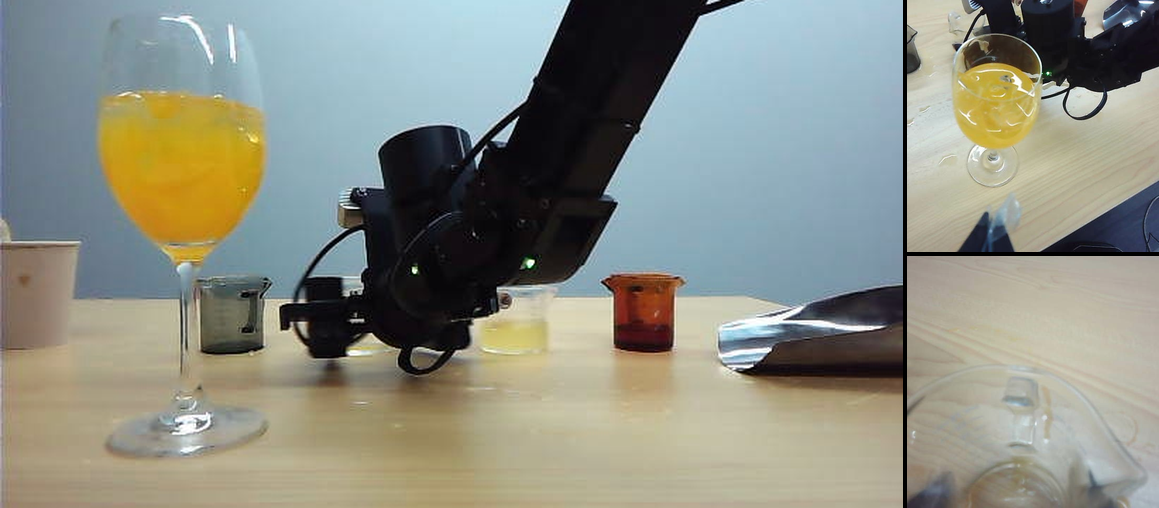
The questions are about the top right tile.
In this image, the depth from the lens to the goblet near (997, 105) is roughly 169 mm.
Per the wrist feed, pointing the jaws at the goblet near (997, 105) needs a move up.
